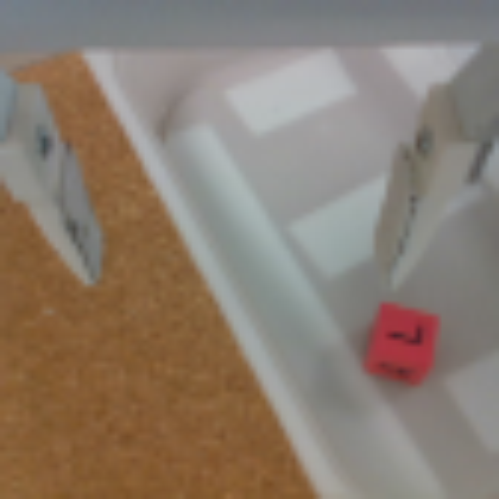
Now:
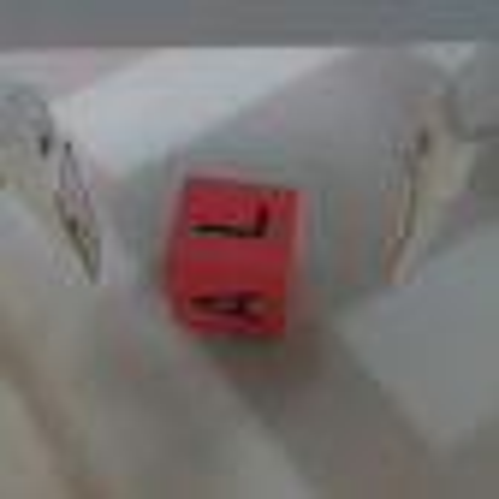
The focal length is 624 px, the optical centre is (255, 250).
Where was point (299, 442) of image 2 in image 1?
[423, 438]
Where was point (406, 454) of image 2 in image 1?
[474, 450]
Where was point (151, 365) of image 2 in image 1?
[350, 390]
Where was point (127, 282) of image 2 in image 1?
[336, 343]
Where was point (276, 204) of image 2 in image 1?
[425, 325]
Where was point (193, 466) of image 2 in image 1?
[372, 442]
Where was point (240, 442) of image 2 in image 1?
[394, 434]
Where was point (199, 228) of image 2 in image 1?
[387, 335]
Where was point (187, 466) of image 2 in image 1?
[369, 442]
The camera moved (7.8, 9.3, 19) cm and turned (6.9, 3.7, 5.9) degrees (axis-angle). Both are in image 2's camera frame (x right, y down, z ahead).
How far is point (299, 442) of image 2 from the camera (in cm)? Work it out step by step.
Same point in image 1: (423, 438)
Lens distortion: small
With the camera's turn undone = (423, 438) rotated by (-6.9, -3.7, -5.9) degrees = (409, 502)
Parallax in x = 409 - 299 = 110 px
Pixels from centre = 409 - 255 = 154 px
Depth = (focal length * move right - pixels from centre * move ahead) / parallax = (624 * 7.8 - 154 * 19) / 110 = (4867.2 - 2926) / 110 = 1941.2 / 110 = 17.6 cm
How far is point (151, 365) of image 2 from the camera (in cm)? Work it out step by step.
Same point in image 1: (350, 390)
Lens distortion: small
With the camera's turn undone = (350, 390) rotated by (-6.9, -3.7, -5.9) degrees = (330, 461)
Parallax in x = 330 - 151 = 179 px
Pixels from centre = 330 - 255 = 75 px
Depth = (focal length * move right - pixels from centre * move ahead) / parallax = (624 * 7.8 - 75 * 19) / 179 = (4867.2 - 1425) / 179 = 3442.2 / 179 = 19.2 cm
